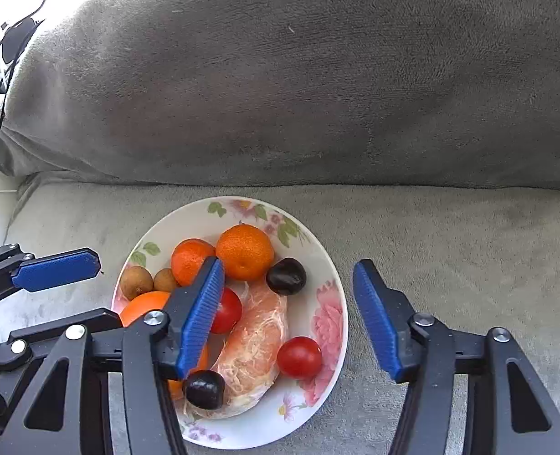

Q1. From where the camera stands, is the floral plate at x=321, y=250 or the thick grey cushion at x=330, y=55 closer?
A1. The thick grey cushion

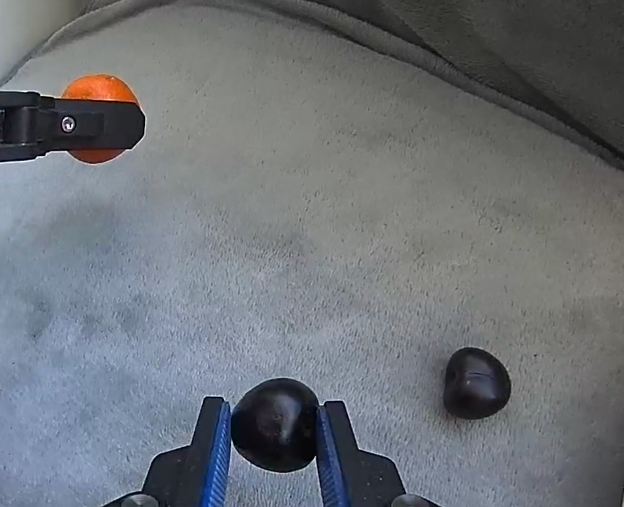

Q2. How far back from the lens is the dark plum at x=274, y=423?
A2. 11.3 centimetres

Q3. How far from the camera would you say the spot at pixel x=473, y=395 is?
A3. 14.8 centimetres

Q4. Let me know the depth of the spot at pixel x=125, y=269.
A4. 20.6 centimetres

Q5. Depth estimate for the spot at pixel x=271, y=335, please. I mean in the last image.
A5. 18.3 centimetres

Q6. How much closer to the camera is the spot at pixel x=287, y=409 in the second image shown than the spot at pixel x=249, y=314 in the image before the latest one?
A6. 5.8 centimetres

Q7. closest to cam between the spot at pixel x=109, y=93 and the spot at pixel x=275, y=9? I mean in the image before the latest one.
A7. The spot at pixel x=275, y=9

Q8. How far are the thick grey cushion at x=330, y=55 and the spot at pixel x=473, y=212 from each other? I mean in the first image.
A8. 15.8 centimetres

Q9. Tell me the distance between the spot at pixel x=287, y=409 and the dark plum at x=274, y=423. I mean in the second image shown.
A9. 0.5 centimetres

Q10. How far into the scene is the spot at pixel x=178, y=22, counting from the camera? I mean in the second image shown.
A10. 29.9 centimetres

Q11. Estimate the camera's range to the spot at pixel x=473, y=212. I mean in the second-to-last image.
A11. 17.8 centimetres

